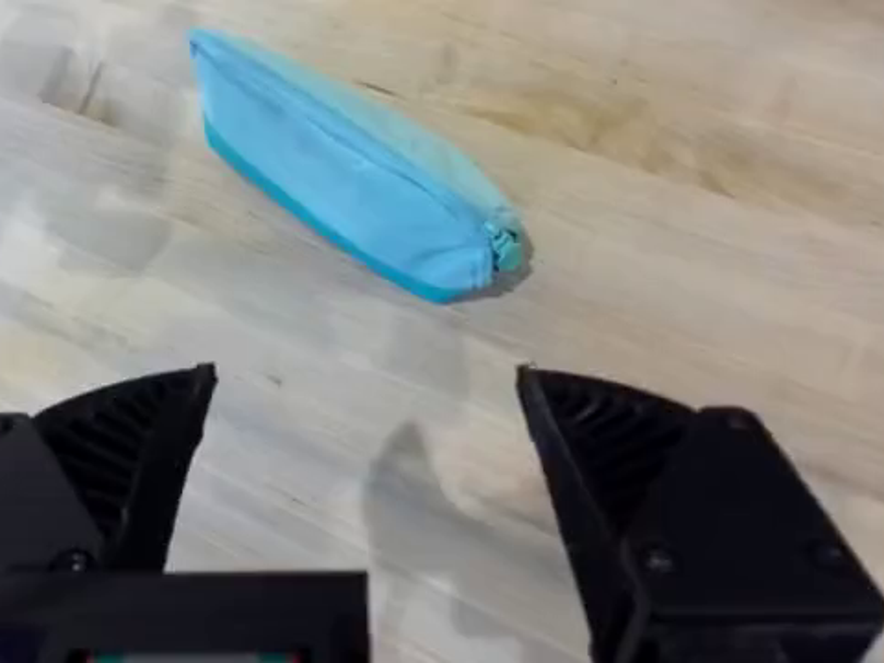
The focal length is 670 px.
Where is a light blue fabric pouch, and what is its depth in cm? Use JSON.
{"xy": [371, 177], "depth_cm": 36.9}
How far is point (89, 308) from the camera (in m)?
0.478
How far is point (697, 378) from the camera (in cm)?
39.0
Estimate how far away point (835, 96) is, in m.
0.404
